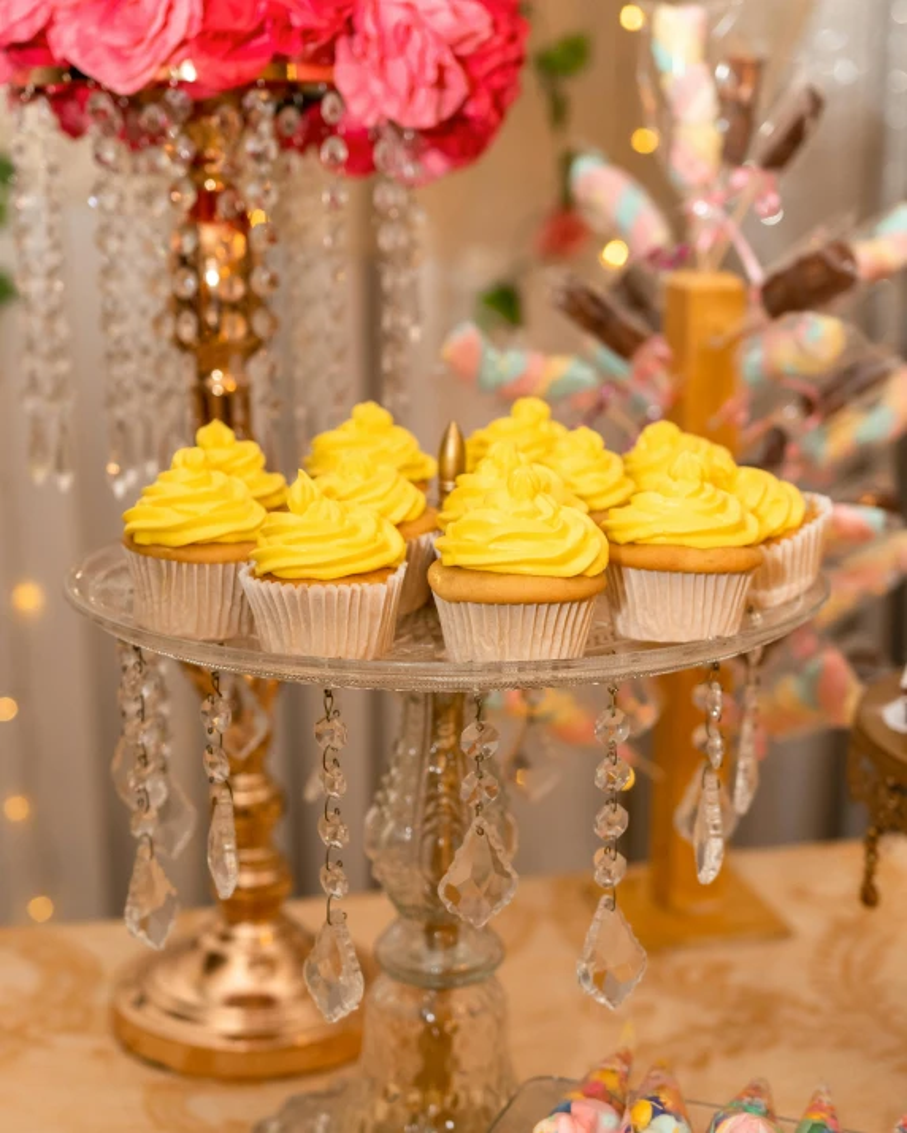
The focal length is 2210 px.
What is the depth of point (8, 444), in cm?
144.4
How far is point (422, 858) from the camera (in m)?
0.962
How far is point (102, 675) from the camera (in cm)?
151.0
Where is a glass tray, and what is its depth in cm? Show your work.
Position in the image: (422, 645)
Endpoints: (67, 595), (815, 614)
Apparent span = √((815 - 67)² + (614 - 595)²) = 748 px
Actual span ≈ 28.6 cm
Depth = focal length × actual span / apparent span = 2210 × 28.6 / 748 = 84.5 cm
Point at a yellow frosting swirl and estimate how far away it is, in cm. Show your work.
Position in the image: (525, 534)
Endpoints: (447, 528), (606, 541)
Apparent span = √((606 - 447)² + (541 - 528)²) = 160 px
Actual span ≈ 6.2 cm
Depth = focal length × actual span / apparent span = 2210 × 6.2 / 160 = 85.6 cm
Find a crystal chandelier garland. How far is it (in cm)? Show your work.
Position in the image: (43, 295)
Endpoints: (34, 99), (62, 488)
Apparent span = √((62 - 34)² + (488 - 99)²) = 390 px
Actual span ≈ 20.3 cm
Depth = focal length × actual span / apparent span = 2210 × 20.3 / 390 = 115.0 cm
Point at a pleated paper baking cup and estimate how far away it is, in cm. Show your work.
Position in the image: (514, 629)
Endpoints: (443, 631), (589, 629)
Apparent span = √((589 - 443)² + (631 - 629)²) = 146 px
Actual span ≈ 5.6 cm
Depth = focal length × actual span / apparent span = 2210 × 5.6 / 146 = 84.8 cm
